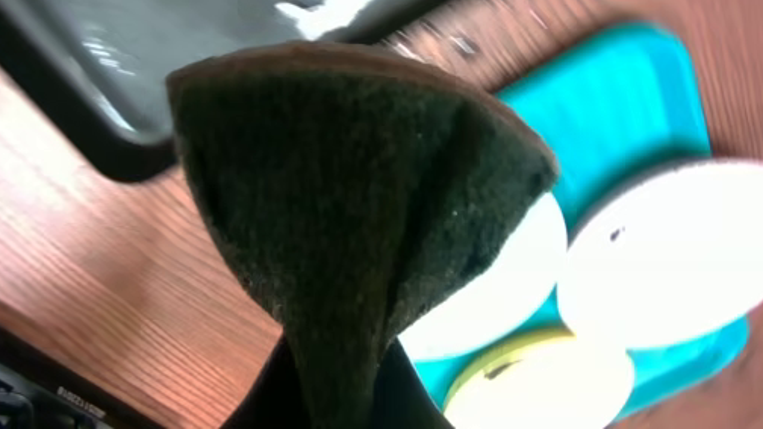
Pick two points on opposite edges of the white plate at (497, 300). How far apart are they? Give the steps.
Physical span: about 15.4 cm
Edges: (432, 358), (565, 226)
Span in the image = sqrt((565 - 432)^2 + (358 - 226)^2) = 187 px
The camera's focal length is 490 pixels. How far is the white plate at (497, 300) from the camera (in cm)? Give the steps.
Depth = focal length * physical span / span in the image = 490 * 15.4 / 187 = 40.4 cm
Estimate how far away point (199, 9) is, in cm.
26.1
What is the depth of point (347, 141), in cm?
7.0
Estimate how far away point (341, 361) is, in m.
0.066
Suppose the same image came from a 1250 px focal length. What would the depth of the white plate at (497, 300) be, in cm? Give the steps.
Depth = focal length * physical span / span in the image = 1250 * 15.4 / 187 = 102.9 cm
